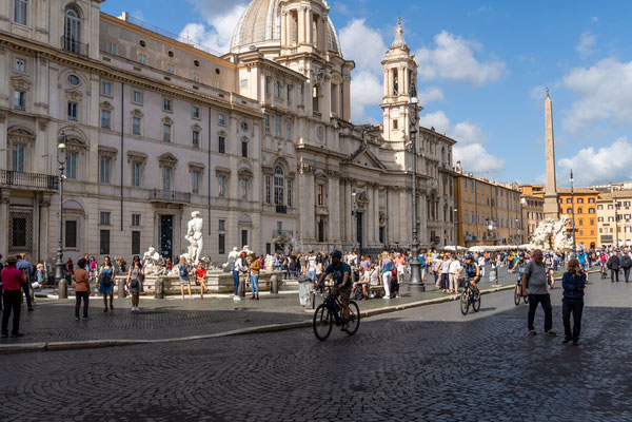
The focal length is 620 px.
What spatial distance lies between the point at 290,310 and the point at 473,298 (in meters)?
4.99

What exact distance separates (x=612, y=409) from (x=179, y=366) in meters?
5.75

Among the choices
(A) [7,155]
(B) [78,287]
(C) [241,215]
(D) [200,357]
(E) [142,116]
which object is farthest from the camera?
(C) [241,215]

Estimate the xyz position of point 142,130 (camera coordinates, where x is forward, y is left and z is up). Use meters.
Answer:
(38.81, 10.89, 5.06)

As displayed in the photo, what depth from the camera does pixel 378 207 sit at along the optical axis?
68188 millimetres

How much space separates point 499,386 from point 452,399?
3.15 feet

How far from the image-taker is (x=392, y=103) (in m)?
74.1

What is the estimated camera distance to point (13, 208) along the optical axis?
31250 millimetres

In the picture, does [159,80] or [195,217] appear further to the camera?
[159,80]

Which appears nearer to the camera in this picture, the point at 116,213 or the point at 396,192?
the point at 116,213

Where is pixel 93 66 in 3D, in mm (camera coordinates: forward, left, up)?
(35188, 12695, 8193)

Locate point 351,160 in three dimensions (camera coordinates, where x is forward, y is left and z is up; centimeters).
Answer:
(6222, -356, 504)

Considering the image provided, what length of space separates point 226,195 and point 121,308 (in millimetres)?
27270

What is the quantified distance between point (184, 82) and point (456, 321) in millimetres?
32062

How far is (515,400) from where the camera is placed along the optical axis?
6.81 m

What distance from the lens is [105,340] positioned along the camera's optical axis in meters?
11.5

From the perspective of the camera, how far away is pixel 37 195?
3222 centimetres

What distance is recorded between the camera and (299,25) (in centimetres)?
5700

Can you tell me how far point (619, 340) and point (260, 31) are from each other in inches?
2239

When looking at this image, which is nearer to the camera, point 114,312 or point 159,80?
point 114,312

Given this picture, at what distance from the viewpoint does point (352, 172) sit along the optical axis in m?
62.8

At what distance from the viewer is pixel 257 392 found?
23.8ft

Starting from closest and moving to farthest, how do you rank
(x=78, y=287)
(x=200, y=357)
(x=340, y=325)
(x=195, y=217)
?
(x=200, y=357), (x=340, y=325), (x=78, y=287), (x=195, y=217)
